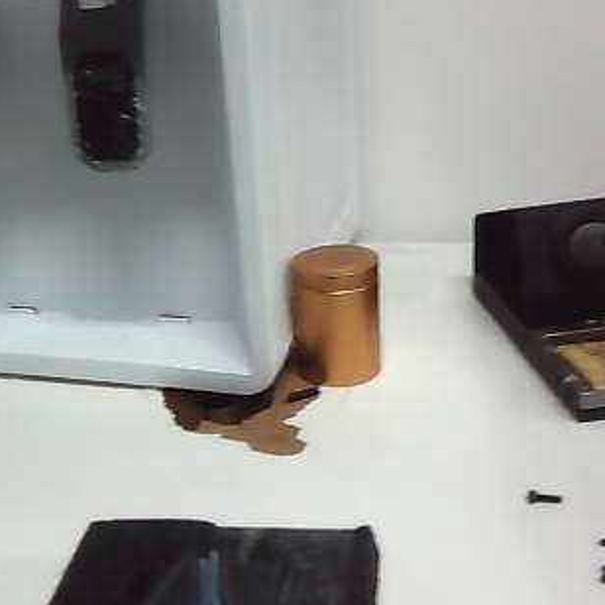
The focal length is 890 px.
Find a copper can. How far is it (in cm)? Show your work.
Pixel: (334, 319)
Edges: (333, 246), (337, 385)
Size in pixels = sqrt((337 - 333)^2 + (385 - 246)^2) = 139 px
Real size: about 7.4 cm
Distance = focal length * real size / size in pixels = 890 * 7.4 / 139 = 47.4 cm
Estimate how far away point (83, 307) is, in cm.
52.9
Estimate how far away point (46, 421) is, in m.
0.473
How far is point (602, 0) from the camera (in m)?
0.576
